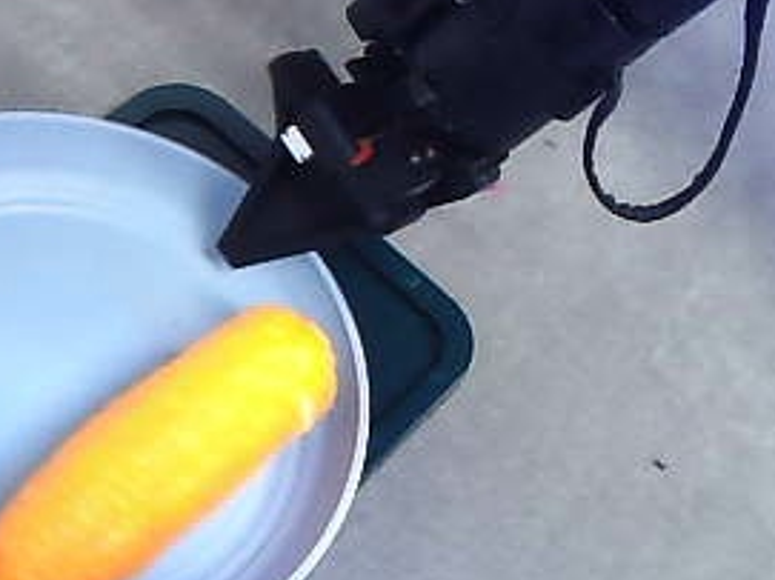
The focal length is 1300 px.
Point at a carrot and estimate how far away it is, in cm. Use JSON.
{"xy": [170, 450], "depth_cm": 40.7}
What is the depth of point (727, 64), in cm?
59.7
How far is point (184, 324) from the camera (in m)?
0.463
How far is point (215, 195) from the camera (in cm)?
47.6
